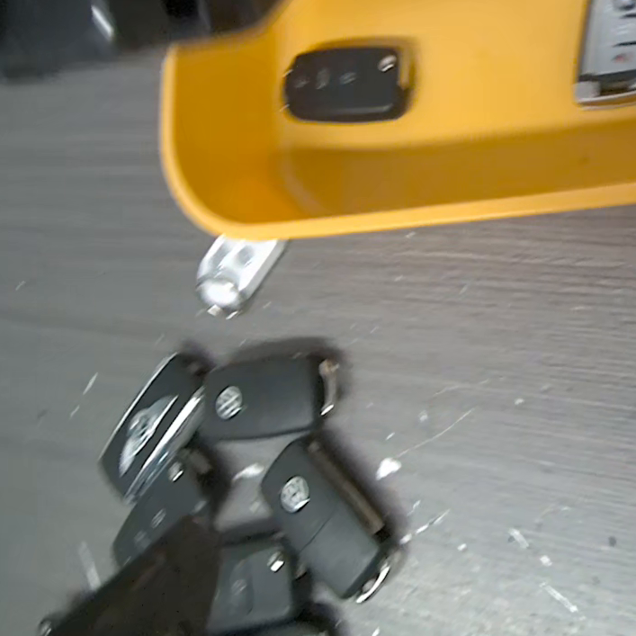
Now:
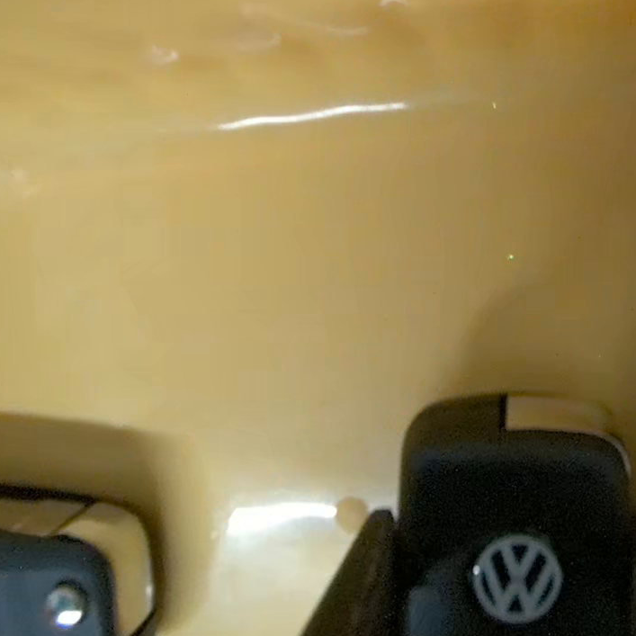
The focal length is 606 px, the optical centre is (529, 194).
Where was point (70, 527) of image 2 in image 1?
[387, 46]
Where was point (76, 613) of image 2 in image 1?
[389, 66]
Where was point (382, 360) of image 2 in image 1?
out of view
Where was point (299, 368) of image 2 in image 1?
out of view
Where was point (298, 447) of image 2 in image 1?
[478, 22]
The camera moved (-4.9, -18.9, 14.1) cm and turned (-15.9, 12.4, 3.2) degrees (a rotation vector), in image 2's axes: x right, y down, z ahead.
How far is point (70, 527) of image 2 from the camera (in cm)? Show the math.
Same point in image 1: (387, 46)
Lens distortion: small, but non-square pixels can throw off triangulation
Estimated depth ≈ 10.1 cm
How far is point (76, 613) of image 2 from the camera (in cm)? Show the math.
Same point in image 1: (389, 66)
Lens distortion: small, but non-square pixels can throw off triangulation
Estimated depth ≈ 9.7 cm
